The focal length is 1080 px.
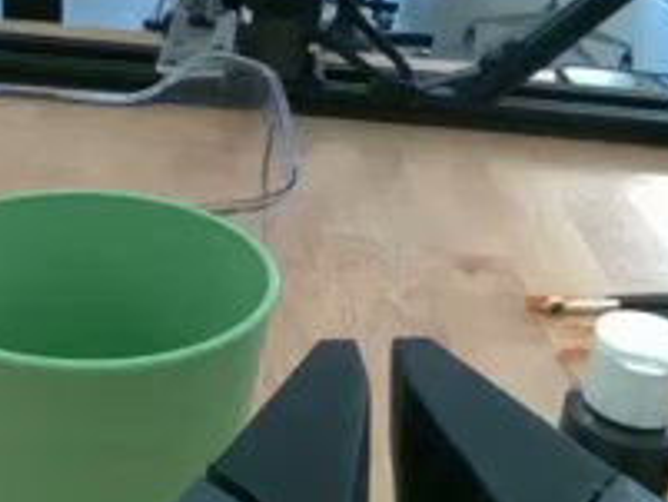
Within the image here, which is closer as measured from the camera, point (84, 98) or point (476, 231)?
point (476, 231)

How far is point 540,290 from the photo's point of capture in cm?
54.1

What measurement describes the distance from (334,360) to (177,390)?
11.7 centimetres

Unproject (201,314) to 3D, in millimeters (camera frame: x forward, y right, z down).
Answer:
(269, -34, 16)

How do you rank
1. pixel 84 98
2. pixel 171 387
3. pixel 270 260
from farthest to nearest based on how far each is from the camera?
pixel 84 98 → pixel 270 260 → pixel 171 387

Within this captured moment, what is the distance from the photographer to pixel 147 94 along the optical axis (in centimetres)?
72.2

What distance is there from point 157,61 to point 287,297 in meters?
0.33

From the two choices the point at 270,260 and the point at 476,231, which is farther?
the point at 476,231

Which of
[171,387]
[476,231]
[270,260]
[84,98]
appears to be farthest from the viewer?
[84,98]

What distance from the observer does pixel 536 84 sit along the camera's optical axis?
0.79 meters

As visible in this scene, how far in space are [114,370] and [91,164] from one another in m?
0.43

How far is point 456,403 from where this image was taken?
9.0 centimetres

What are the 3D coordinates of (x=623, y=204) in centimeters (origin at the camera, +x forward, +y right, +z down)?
(65.8, 17.2, -2.9)

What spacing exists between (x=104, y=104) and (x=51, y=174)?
0.13 meters

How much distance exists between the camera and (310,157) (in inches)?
26.43

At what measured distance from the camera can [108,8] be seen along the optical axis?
46.29 inches

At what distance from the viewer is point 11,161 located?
0.61 metres

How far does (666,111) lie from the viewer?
782 mm

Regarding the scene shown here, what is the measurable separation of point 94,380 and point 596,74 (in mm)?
697

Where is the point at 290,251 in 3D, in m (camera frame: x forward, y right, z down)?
(0.548, -0.023, -0.001)

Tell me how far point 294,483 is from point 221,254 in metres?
0.19

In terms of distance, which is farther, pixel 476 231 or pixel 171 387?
pixel 476 231

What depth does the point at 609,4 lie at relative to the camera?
29.01 inches
